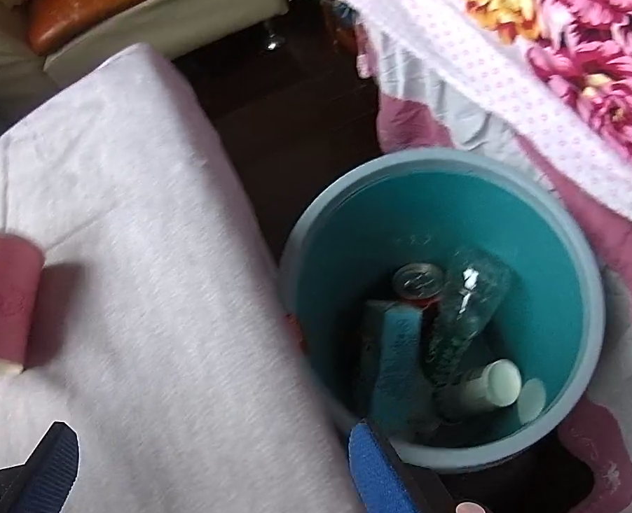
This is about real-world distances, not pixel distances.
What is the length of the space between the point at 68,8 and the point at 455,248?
3.352ft

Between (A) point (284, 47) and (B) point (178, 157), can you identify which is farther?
(A) point (284, 47)

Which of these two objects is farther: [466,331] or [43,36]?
[43,36]

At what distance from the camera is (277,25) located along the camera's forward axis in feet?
3.941

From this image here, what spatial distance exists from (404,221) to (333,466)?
24.6cm

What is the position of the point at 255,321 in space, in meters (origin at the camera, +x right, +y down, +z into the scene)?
(-0.032, 0.035, 0.226)

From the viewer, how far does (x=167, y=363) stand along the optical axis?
8.77 inches

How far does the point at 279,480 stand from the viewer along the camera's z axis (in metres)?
0.182

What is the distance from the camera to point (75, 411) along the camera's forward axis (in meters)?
0.215

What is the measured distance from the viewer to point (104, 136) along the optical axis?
0.340 metres

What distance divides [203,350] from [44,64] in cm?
102.8

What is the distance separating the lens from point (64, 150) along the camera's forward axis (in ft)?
1.129

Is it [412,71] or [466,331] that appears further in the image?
[412,71]

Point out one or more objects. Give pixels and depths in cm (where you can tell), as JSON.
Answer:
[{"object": "can", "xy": [418, 285], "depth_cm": 42.0}, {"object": "teal bin", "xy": [362, 194], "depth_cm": 34.7}, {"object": "floral bedspread", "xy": [607, 40]}, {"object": "clear bottle", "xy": [467, 306]}]

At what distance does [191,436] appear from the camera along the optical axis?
0.654ft

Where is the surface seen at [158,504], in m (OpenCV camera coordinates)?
(-0.076, 0.126, 0.182)

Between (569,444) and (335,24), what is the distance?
0.863m

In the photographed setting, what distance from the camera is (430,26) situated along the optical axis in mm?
384
